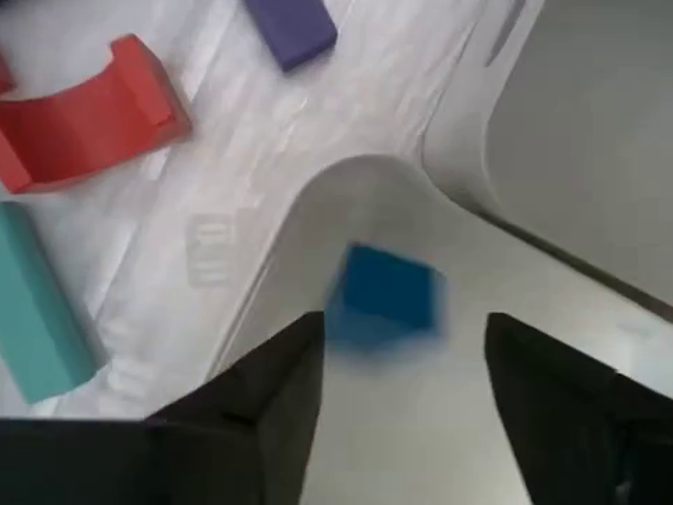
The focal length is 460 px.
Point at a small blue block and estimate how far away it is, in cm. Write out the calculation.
Position in the image: (382, 313)
Opposite edges: (381, 347), (384, 251)
Apparent size = √((384 − 381)² + (347 − 251)²) = 96 px
True size ≈ 3.8 cm
Depth = focal length × true size ÷ apparent size = 460 × 3.8 ÷ 96 = 18.2 cm
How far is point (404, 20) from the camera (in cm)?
18.4
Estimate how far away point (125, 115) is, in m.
0.164
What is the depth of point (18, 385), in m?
0.173
